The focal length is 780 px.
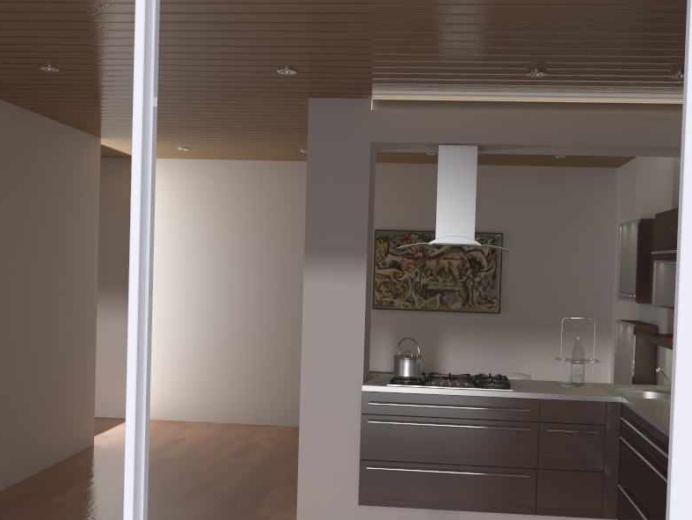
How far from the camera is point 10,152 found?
5576 mm

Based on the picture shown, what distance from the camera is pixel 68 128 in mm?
6393

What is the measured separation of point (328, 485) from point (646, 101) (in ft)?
10.1

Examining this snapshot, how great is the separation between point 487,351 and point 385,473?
3155 millimetres

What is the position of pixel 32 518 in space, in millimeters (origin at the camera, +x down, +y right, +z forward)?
(1624, -1968, 4934)

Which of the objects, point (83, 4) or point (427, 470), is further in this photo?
point (427, 470)

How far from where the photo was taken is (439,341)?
7.77m

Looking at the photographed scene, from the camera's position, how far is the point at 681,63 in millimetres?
3846

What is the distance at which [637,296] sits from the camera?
5.40 m

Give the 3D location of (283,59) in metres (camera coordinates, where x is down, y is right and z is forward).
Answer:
(-1.04, -0.32, 4.10)

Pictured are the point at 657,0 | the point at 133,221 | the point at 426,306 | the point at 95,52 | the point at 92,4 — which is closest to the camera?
the point at 133,221

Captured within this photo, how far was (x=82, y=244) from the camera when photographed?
6665 mm

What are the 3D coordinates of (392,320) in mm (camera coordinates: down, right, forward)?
(613, 471, 7833)

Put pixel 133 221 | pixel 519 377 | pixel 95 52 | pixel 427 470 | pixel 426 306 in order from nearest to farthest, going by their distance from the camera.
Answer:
pixel 133 221
pixel 95 52
pixel 427 470
pixel 519 377
pixel 426 306

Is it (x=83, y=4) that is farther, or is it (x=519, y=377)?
(x=519, y=377)

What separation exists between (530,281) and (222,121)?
3480mm

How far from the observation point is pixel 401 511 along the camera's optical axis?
4.87 metres

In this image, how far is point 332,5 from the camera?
10.6 feet

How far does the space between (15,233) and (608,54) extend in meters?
4.16

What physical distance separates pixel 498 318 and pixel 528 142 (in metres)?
3.20

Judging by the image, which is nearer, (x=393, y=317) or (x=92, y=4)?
(x=92, y=4)

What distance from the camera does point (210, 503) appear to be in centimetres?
530

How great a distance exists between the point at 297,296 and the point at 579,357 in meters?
3.59
